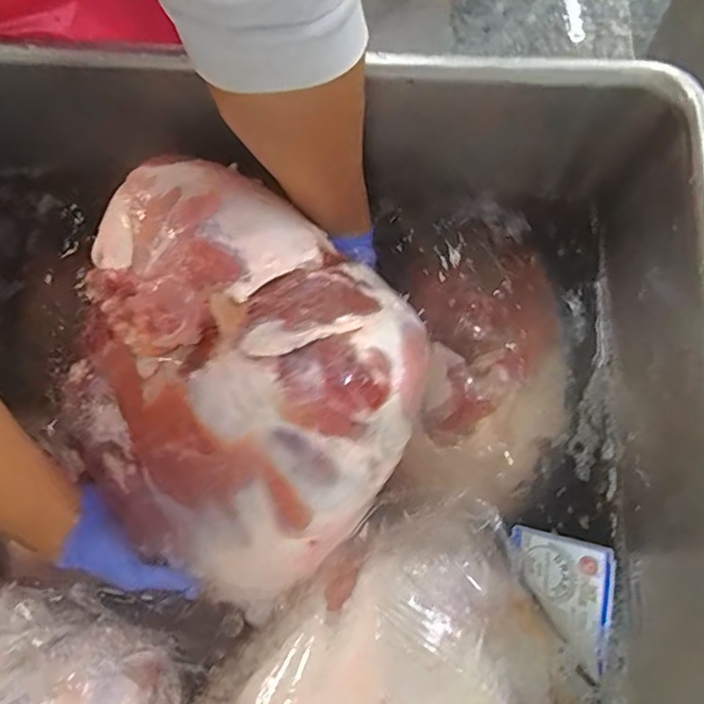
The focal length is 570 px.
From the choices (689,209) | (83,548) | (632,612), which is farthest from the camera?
(83,548)

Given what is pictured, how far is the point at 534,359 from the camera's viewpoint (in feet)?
1.625

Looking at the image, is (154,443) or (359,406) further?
(154,443)

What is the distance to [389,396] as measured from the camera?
0.381 meters

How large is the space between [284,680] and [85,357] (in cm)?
30.9

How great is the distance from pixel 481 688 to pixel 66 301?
1.508ft

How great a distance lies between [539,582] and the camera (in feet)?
1.445

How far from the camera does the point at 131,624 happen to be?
0.433 meters

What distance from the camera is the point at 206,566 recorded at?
1.387 ft

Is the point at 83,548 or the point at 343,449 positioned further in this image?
the point at 83,548

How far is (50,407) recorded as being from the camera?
49.7 cm

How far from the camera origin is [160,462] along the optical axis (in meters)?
0.437

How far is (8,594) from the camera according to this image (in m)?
0.442

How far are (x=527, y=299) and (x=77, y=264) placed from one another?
0.405 m

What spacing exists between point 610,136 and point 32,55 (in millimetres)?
437

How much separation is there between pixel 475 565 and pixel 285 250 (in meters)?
0.275

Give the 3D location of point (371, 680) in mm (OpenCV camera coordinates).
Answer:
(13, 227, 394)

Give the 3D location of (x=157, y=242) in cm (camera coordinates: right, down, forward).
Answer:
(-13.9, -7.8, 40.7)

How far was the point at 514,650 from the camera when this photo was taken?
0.421 metres

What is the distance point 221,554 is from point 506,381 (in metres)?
0.273

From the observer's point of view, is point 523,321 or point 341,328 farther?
point 523,321

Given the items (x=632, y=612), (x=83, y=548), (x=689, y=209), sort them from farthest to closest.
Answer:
(x=83, y=548), (x=632, y=612), (x=689, y=209)

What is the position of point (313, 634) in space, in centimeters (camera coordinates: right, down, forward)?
(-2.8, 20.4, 41.2)
